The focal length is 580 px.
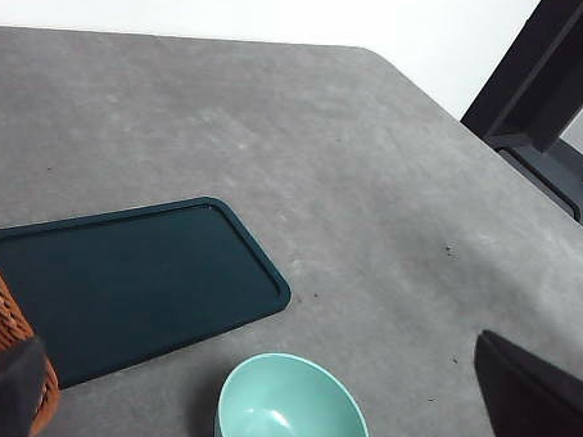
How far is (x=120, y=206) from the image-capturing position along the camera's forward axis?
0.60m

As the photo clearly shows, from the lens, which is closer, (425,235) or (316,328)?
(316,328)

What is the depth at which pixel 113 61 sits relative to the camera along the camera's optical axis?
0.80 metres

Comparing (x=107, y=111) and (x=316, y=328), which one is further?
(x=107, y=111)

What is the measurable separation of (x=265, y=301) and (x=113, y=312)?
0.15 metres

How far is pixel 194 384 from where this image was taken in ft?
1.59

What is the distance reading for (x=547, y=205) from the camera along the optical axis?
103.4cm

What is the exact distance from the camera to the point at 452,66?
1517 mm

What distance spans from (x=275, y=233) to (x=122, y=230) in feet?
0.59

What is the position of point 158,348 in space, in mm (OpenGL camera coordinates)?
(-111, -109, -483)

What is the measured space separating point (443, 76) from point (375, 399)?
1.15 meters

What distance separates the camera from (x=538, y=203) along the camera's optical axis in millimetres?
1024

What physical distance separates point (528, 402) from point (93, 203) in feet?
1.78

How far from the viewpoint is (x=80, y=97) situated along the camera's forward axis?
2.333ft

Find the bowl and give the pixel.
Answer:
(292, 433)

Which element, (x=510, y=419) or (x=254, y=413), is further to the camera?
(x=254, y=413)

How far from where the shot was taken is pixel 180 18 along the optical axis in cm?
92.2

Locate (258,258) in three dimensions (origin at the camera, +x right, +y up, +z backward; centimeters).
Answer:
(-3.5, -4.3, -62.1)
